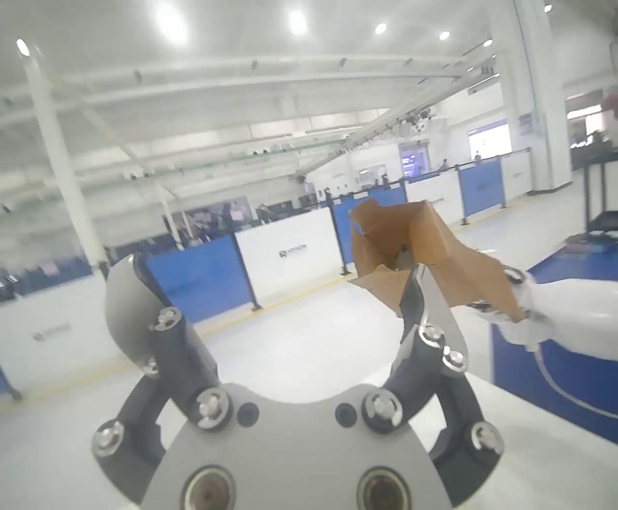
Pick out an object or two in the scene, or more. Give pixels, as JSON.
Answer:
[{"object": "carton", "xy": [434, 251]}]

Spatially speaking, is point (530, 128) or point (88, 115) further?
point (530, 128)

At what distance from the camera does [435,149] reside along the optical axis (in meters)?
5.891

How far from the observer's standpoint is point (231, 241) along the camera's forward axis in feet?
9.948

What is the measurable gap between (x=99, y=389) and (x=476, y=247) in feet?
16.076

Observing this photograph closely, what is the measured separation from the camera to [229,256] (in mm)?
3043

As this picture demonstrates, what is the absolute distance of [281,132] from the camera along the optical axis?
5.342 meters

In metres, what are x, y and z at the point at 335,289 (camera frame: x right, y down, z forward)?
(0.502, 0.477, 3.272)

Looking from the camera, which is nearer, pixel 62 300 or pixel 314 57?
pixel 62 300

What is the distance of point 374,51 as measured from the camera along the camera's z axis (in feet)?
13.893

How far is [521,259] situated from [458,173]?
230.5 cm

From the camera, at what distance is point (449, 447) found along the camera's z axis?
0.201 feet

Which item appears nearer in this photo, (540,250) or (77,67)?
(540,250)

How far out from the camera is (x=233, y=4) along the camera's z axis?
2799 mm

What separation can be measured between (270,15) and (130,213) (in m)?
4.123

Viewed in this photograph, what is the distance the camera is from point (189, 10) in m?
2.710

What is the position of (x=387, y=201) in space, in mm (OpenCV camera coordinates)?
(1433, -875, 3761)

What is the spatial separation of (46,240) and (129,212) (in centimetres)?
136.2
